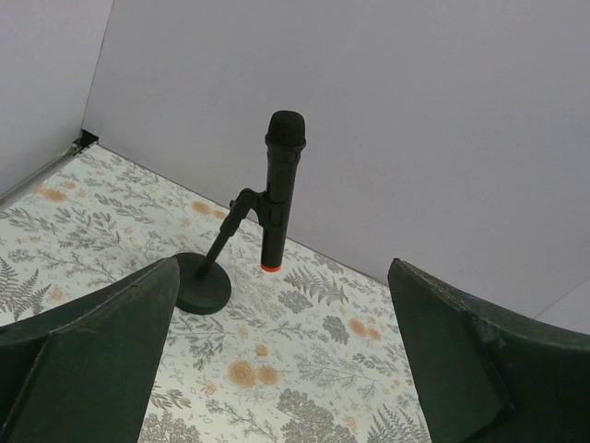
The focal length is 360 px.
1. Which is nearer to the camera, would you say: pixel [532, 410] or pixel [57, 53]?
pixel [532, 410]
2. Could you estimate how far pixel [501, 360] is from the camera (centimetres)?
7
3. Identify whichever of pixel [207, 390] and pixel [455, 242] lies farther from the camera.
pixel [455, 242]
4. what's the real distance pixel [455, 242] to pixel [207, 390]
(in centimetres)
65
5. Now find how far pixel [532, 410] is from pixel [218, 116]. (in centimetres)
70
